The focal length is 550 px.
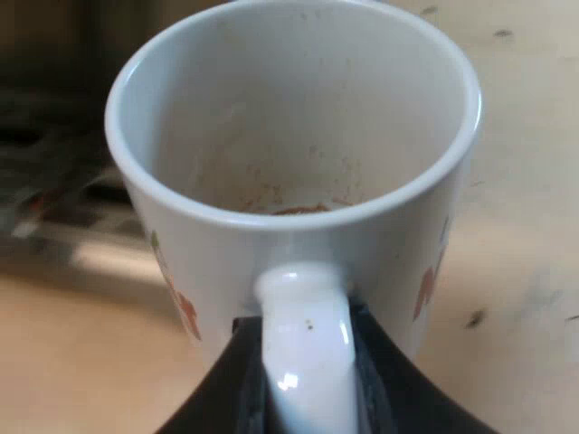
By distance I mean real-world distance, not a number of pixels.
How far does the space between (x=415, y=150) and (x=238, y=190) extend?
2.23 inches

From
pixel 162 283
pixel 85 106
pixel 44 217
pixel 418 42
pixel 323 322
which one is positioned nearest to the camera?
pixel 323 322

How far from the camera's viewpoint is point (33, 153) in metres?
0.368

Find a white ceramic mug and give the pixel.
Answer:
(298, 117)

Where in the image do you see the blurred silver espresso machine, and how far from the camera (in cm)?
(72, 226), 32.3 cm

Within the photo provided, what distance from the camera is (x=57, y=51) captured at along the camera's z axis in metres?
0.355

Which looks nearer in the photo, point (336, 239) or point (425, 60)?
point (336, 239)

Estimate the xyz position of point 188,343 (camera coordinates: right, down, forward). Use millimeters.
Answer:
(-65, 69, 330)

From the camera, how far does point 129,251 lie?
0.307 m

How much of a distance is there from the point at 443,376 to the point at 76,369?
0.210 meters

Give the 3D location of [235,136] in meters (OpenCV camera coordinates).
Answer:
(-0.019, -0.027, 0.166)

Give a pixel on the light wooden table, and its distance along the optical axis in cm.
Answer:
[516,271], 34.5 cm

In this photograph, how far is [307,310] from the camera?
0.329 ft

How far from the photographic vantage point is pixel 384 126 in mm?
161

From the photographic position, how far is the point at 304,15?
0.146 metres

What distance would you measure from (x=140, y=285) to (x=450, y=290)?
184 millimetres

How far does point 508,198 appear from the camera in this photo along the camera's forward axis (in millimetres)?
383

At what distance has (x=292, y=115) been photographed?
16.7 cm

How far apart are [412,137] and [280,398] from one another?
3.59 inches

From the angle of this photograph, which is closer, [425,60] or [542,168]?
[425,60]
